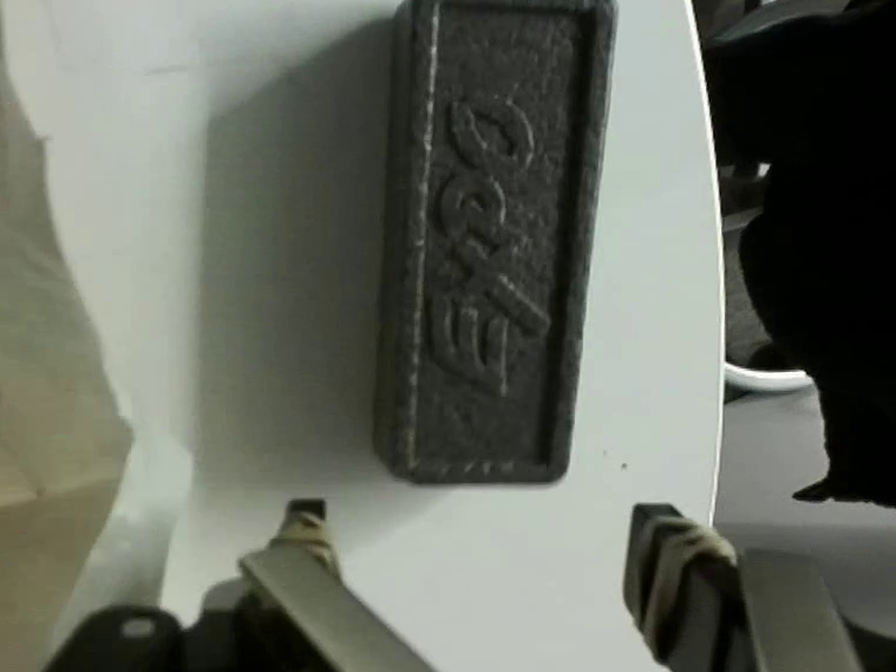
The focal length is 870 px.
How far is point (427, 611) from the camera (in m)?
0.290
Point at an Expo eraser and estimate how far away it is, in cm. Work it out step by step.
Position in the image: (492, 241)
Edges: (384, 233), (589, 248)
Span in pixels = sqrt((589 - 384)^2 + (248 - 233)^2) = 206 px
Actual span ≈ 5.4 cm
Distance = focal length * actual span / span in pixels = 870 * 5.4 / 206 = 22.8 cm
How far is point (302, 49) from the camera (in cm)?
22.9
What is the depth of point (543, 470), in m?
0.245
